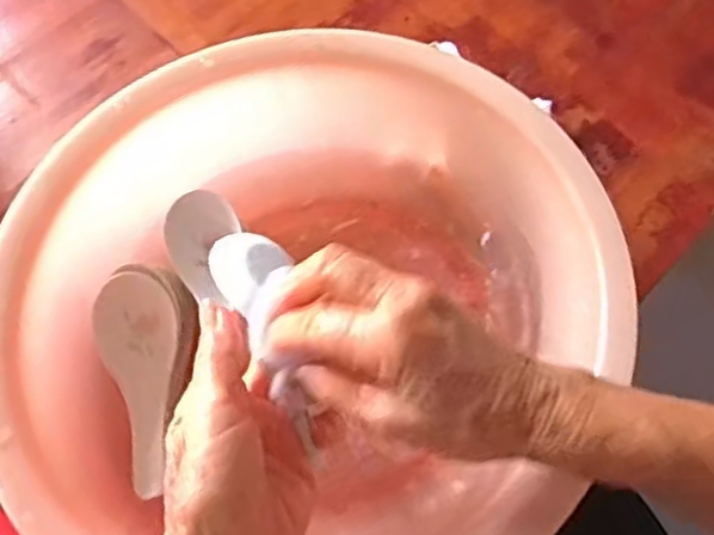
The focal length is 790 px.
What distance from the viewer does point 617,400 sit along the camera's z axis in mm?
323

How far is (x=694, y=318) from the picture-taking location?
3.251ft

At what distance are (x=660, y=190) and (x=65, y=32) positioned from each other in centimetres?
47.2

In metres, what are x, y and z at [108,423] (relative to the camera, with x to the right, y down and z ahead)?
(-0.131, 0.081, 0.452)

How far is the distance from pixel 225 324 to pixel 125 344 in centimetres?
13.6

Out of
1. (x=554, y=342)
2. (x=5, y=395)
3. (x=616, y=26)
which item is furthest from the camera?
(x=616, y=26)

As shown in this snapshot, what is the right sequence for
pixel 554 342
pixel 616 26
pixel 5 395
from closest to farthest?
pixel 5 395 < pixel 554 342 < pixel 616 26

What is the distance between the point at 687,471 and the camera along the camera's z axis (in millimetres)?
311

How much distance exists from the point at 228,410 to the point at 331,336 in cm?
5.5

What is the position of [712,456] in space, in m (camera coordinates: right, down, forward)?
(0.141, 0.074, 0.308)

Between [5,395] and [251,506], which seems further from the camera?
[5,395]

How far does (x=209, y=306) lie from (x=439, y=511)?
174 mm

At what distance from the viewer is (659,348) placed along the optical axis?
1.017 m

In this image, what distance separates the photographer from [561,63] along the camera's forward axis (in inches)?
23.56

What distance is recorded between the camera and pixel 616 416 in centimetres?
31.9

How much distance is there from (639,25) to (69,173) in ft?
1.419

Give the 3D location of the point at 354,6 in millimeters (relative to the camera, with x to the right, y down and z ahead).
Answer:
(-1, -214, 626)

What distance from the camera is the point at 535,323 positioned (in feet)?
1.590

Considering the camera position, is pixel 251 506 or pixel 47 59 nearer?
pixel 251 506

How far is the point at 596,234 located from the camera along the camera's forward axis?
420 millimetres

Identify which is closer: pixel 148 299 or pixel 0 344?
pixel 0 344

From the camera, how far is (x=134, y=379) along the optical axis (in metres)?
0.472
